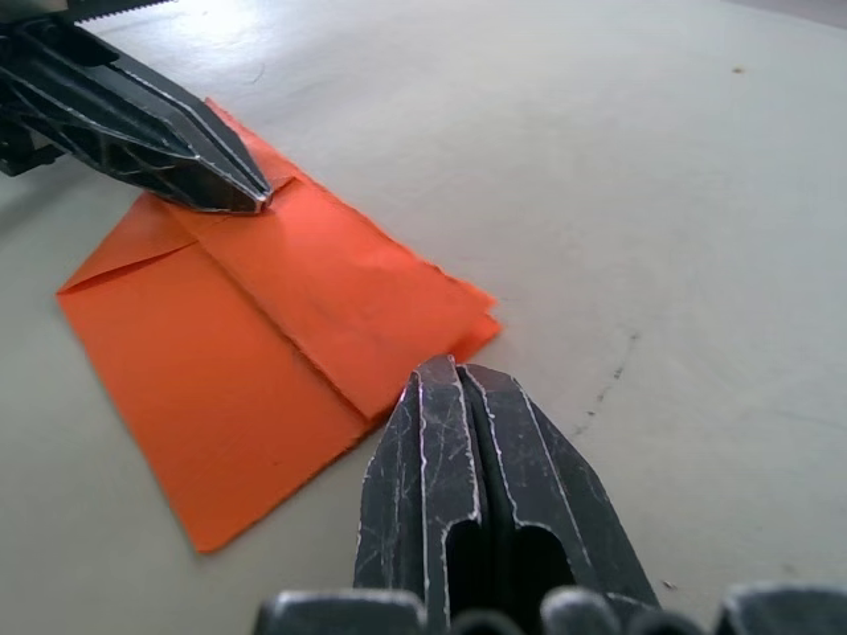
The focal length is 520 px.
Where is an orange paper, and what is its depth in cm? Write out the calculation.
Location: (254, 343)
Edge pixels: (121, 413), (369, 221)
Size in pixels = sqrt((369 - 121)**2 + (413 - 221)**2) = 314 px
Real size ~ 7.5 cm
Depth = focal length * real size / size in pixels = 520 * 7.5 / 314 = 12.4 cm
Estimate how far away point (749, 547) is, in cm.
8.6
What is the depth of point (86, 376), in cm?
11.3
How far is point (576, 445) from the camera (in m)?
0.099
